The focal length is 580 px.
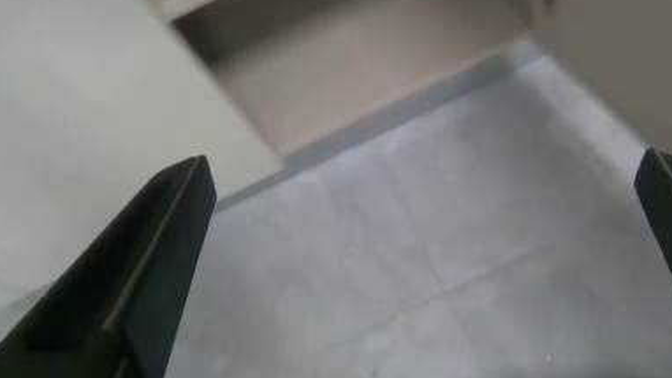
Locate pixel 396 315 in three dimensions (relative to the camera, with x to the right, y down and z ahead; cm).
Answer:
(8.1, 16.7, 74.9)

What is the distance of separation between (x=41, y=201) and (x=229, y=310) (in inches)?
10.67

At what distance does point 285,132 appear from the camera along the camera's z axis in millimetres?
790

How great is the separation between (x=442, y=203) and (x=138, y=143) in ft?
1.28

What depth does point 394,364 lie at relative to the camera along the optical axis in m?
0.73

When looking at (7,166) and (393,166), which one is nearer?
(7,166)

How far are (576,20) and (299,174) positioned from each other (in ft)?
1.37

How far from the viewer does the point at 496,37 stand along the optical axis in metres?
0.78

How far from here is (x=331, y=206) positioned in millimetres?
812

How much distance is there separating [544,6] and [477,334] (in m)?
0.41

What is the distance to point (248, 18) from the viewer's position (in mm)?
848

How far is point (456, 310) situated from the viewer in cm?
73.6

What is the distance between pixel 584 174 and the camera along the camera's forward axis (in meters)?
0.75

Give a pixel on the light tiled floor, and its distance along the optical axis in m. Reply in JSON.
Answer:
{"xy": [423, 334], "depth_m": 0.735}

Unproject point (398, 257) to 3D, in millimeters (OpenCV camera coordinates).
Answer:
(86, 93, 772)

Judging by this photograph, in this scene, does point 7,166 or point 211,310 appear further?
point 211,310

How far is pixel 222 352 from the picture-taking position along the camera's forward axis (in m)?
0.79
